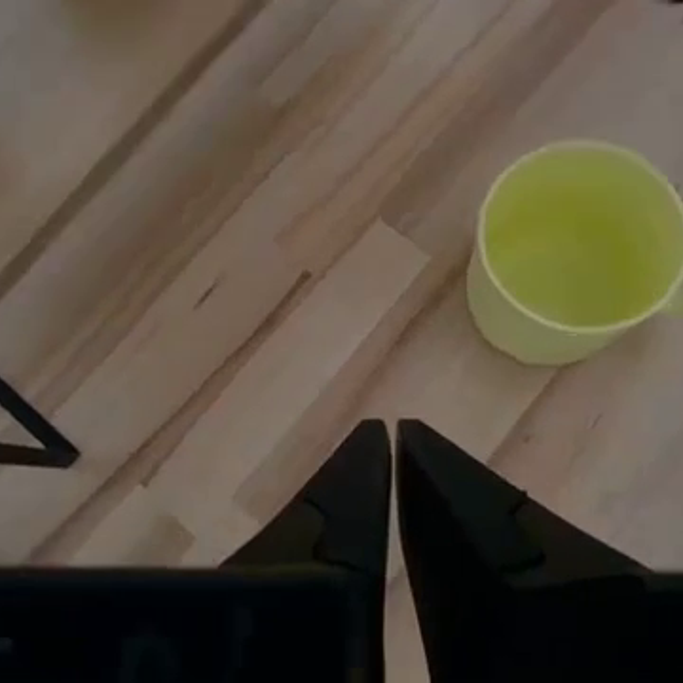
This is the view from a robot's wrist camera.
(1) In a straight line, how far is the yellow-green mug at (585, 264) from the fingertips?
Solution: 265 millimetres
